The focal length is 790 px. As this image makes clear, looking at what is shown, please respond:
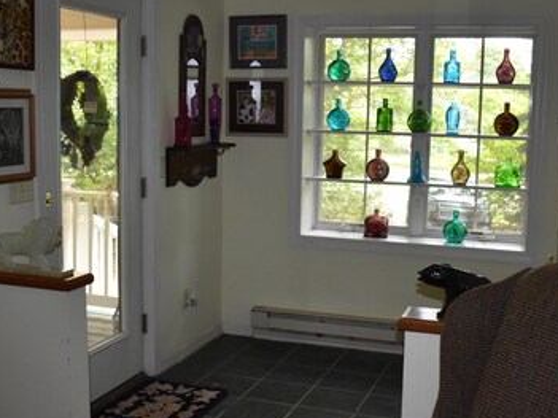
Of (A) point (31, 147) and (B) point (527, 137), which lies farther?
(B) point (527, 137)

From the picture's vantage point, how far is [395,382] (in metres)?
4.31

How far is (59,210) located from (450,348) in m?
1.99

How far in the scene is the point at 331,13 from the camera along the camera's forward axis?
4.77 m

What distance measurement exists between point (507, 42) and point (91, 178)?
2.51 metres

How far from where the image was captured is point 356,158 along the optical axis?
4940mm

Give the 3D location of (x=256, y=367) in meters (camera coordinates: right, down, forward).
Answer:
(-0.13, 0.91, 4.49)

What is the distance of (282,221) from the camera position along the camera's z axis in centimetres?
500

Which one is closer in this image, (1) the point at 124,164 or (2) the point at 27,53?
(2) the point at 27,53

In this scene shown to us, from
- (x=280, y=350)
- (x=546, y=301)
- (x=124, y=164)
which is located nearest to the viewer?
(x=546, y=301)

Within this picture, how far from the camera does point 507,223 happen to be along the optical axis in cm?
469

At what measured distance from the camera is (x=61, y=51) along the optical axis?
3.47 metres

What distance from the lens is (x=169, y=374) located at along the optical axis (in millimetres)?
4344

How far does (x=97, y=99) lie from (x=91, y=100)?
5cm

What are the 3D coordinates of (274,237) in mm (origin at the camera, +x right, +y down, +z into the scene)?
(-29, 183, 5028)

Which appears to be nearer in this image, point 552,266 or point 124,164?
point 552,266

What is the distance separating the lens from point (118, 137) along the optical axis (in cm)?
397

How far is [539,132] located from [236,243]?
2003mm

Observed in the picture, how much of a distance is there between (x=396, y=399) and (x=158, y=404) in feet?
4.00

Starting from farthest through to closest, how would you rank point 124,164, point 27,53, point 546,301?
point 124,164 → point 27,53 → point 546,301

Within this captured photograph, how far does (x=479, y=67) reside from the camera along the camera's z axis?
15.2 feet

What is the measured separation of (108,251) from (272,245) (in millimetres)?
1352

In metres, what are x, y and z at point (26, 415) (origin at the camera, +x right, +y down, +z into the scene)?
(-0.90, 0.73, 2.80)
